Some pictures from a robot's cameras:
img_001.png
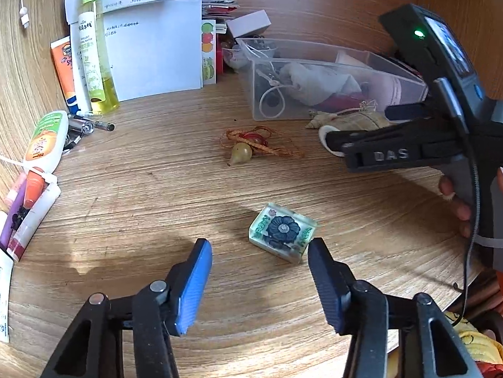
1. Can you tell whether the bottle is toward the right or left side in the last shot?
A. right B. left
B
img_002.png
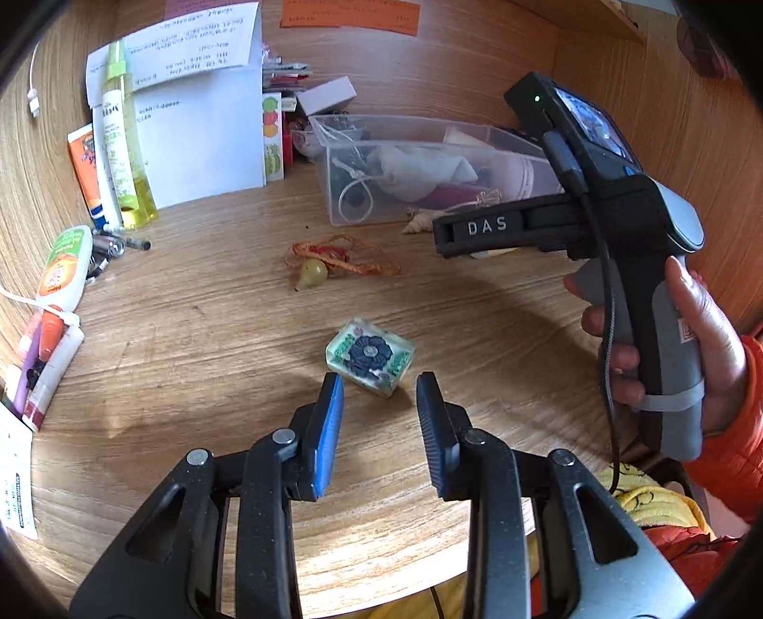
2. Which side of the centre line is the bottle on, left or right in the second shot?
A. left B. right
A
